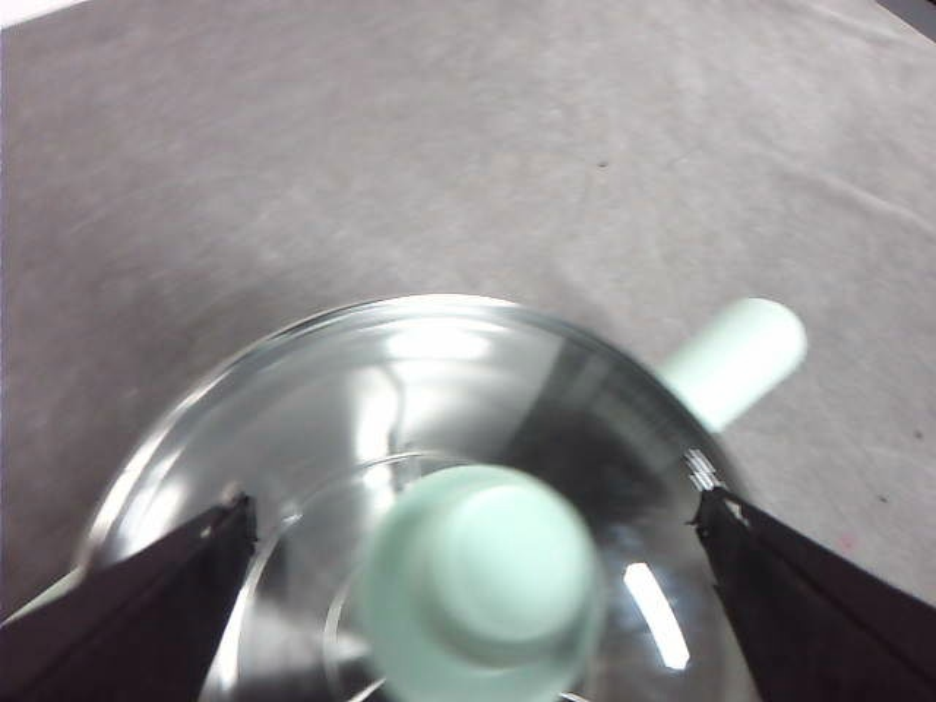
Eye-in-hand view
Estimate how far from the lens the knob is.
Roughly 11.0 cm.
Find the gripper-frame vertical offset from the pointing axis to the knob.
Looks like 0.3 cm down.
